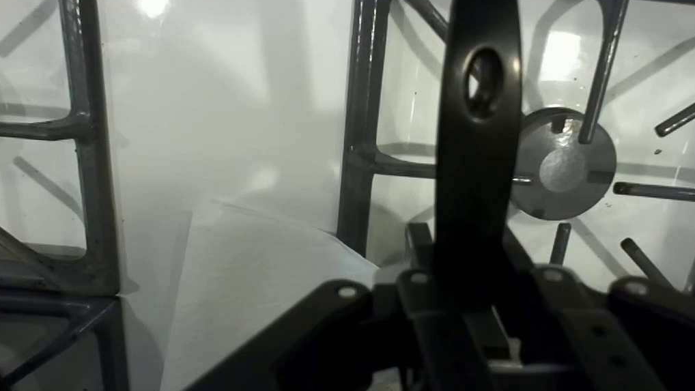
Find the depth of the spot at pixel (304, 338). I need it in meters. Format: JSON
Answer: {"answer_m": 0.104}
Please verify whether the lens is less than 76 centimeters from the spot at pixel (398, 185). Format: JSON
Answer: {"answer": true}
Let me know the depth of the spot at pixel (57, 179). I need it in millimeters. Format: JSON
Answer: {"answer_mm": 344}
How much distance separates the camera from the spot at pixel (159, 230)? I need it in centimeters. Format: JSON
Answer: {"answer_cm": 33.2}
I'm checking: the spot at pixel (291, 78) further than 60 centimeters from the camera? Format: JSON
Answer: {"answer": false}
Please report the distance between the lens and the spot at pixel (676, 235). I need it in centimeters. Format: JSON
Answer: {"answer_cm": 33.4}
